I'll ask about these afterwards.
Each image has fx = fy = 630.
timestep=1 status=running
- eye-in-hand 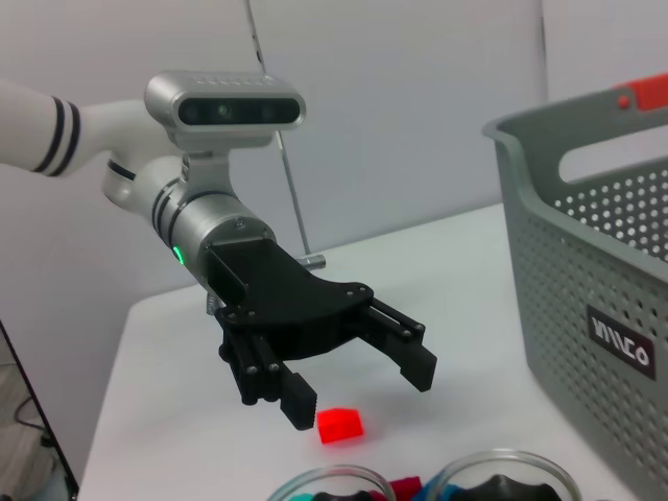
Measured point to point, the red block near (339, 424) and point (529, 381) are 0.15 metres apart.
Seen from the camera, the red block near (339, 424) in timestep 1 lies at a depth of 0.47 metres.
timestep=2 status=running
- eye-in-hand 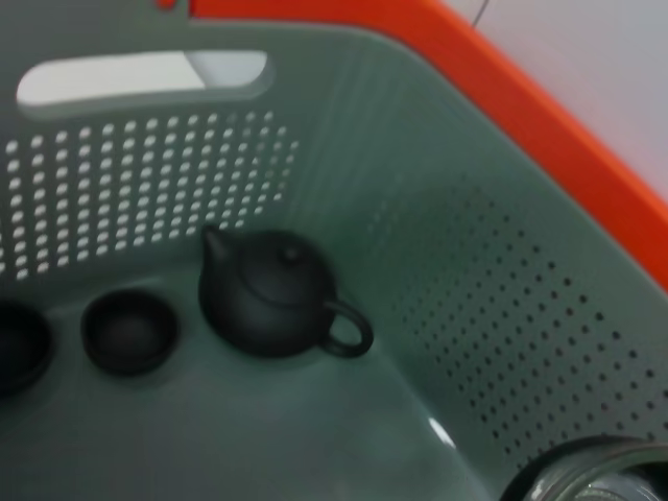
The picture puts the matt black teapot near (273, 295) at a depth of 0.34 metres.
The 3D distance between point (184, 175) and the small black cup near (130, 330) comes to 0.09 metres.
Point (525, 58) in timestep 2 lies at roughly 0.29 metres from the camera.
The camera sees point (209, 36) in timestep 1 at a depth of 0.74 metres.
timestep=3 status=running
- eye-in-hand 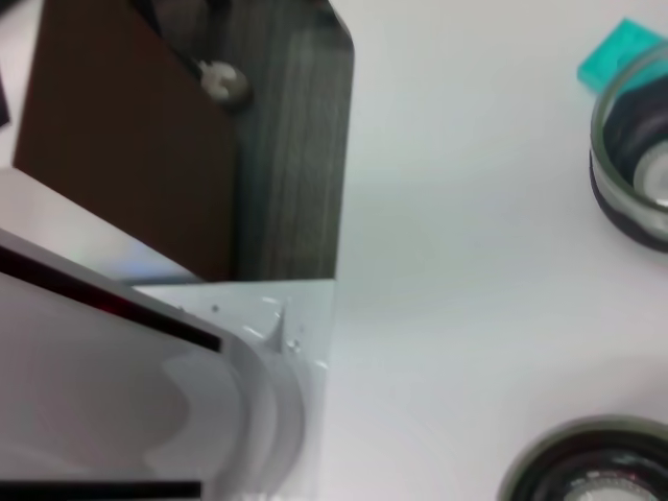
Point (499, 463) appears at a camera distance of 0.25 metres.
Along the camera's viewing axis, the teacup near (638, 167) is 0.27 metres out.
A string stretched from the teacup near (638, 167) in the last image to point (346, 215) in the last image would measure 0.13 metres.
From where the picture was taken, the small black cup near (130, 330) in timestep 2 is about 0.34 metres away.
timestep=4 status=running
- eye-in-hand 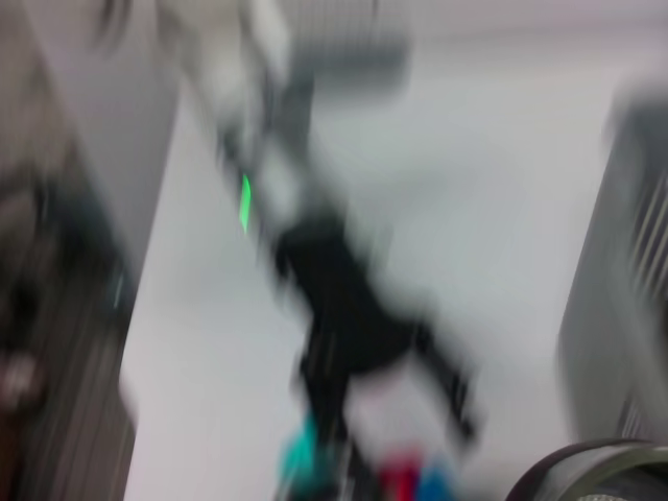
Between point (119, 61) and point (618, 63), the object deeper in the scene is point (119, 61).
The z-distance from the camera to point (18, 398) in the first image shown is 2.27 metres.
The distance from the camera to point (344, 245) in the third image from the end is 0.40 metres.
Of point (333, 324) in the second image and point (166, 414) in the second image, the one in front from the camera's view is point (166, 414) in the second image.
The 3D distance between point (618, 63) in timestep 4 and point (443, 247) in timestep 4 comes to 0.29 metres.
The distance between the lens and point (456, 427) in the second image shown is 0.37 metres.
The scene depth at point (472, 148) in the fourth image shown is 0.60 metres.
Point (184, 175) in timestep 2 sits 0.33 metres from the camera.
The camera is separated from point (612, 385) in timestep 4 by 0.41 metres.
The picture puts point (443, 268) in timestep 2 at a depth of 0.34 metres.
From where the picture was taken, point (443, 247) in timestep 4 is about 0.53 metres away.
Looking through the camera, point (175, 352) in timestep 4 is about 0.50 metres away.
